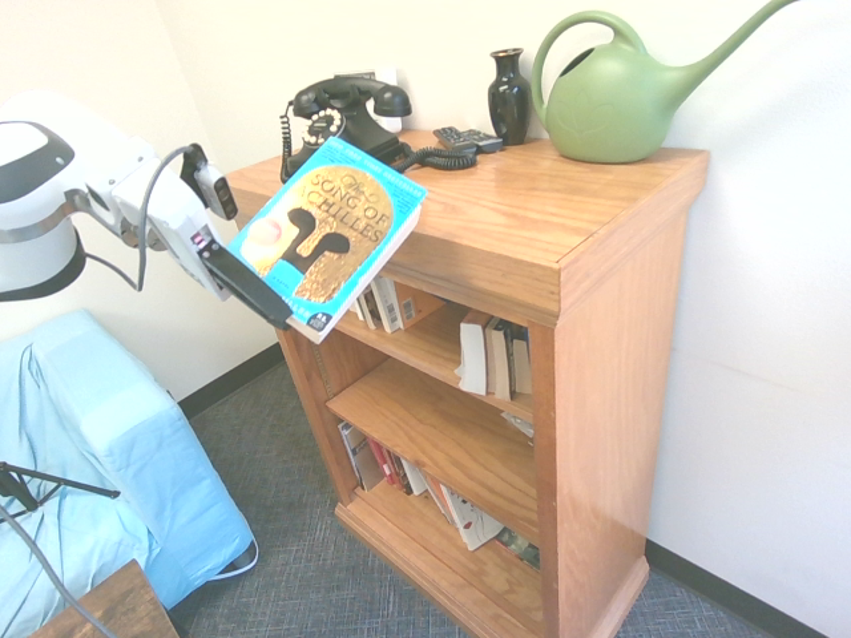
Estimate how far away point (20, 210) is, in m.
0.460
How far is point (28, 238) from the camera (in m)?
0.486
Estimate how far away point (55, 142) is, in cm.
47.7
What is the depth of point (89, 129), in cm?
50.8
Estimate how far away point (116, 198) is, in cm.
45.5
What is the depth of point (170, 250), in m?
0.560
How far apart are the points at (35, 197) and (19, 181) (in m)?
0.018
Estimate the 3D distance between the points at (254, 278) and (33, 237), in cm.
20.8
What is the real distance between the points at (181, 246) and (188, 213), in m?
0.048
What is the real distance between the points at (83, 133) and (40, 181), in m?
0.070
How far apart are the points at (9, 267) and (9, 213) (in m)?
0.078
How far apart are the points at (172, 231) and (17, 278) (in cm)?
20.5
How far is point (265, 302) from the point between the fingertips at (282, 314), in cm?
2.4
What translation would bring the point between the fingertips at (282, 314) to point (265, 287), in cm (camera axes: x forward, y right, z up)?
-1.4, -1.3, 2.6
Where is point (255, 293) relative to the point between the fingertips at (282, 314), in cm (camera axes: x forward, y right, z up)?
-1.8, -2.1, 2.1
